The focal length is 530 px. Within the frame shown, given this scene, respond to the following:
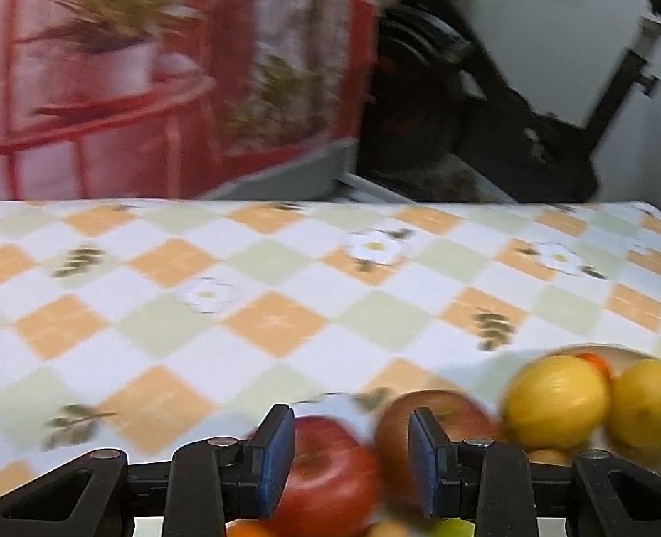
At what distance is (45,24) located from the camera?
0.655 m

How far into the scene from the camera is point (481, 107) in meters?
1.307

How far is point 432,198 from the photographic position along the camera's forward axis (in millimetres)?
1568

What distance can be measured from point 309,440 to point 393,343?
0.153 metres

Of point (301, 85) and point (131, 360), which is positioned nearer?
point (131, 360)

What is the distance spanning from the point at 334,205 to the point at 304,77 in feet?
2.471

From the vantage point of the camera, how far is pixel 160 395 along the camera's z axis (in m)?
0.310

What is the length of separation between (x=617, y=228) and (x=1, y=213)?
0.676 meters

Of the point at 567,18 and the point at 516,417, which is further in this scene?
the point at 567,18

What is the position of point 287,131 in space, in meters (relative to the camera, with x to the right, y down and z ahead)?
(-0.101, -0.321, 1.217)

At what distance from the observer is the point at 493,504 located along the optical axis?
0.077 metres

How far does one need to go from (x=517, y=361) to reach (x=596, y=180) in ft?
3.562

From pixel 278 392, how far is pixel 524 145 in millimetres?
1135

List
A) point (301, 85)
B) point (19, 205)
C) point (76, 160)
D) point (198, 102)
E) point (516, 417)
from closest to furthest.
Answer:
point (516, 417)
point (19, 205)
point (76, 160)
point (198, 102)
point (301, 85)

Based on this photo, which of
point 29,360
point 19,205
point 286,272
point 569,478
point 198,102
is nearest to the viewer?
point 569,478

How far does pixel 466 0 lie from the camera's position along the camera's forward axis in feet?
4.794

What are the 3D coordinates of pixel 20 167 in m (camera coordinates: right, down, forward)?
(-0.494, -0.165, 0.735)

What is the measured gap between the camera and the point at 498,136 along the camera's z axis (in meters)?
1.319

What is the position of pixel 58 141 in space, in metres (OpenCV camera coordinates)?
(-0.443, -0.210, 0.772)

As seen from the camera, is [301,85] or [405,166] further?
[405,166]

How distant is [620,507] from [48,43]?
0.858 meters

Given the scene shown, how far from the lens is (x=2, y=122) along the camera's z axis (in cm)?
67.3

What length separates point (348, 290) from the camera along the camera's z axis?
41.5 centimetres
